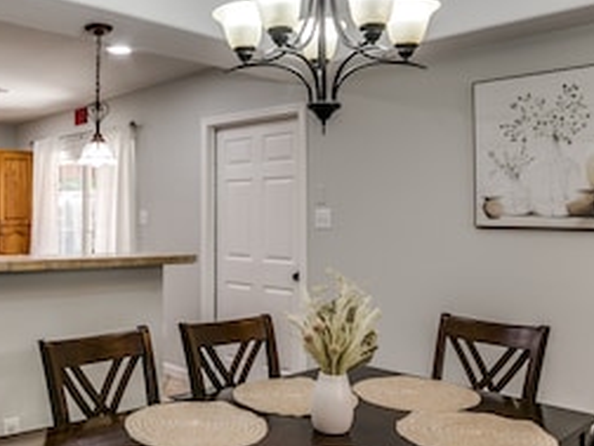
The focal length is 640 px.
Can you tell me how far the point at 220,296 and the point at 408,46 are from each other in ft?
9.87

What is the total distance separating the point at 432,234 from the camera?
3.72m

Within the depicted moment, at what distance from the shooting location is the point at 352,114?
13.1ft

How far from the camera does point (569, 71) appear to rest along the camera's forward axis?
3261 mm

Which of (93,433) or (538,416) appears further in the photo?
(538,416)

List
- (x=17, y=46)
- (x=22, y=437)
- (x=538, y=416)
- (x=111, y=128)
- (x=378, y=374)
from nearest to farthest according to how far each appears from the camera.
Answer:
(x=22, y=437), (x=538, y=416), (x=378, y=374), (x=17, y=46), (x=111, y=128)

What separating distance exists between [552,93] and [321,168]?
133 cm

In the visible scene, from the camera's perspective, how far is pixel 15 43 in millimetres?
3875

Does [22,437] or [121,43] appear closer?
[22,437]

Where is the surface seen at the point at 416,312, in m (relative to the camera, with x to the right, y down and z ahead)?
(0.60, 0.49, 3.78)

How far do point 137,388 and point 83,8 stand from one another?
1.84m

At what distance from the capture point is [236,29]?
6.55ft

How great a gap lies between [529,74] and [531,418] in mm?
1868

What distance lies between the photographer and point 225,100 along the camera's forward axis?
4595mm

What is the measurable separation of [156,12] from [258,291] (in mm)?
2216

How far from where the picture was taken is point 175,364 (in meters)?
4.91

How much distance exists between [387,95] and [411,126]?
236 mm

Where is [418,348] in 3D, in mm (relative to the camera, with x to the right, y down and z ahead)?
(615, 686, 3783)

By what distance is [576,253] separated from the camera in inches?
130

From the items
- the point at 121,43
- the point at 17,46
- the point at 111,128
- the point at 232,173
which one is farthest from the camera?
the point at 111,128

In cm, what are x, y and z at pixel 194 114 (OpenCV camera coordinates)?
(-81, -83, 484)

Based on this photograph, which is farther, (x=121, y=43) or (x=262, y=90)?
(x=262, y=90)

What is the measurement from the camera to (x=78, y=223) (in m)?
6.37
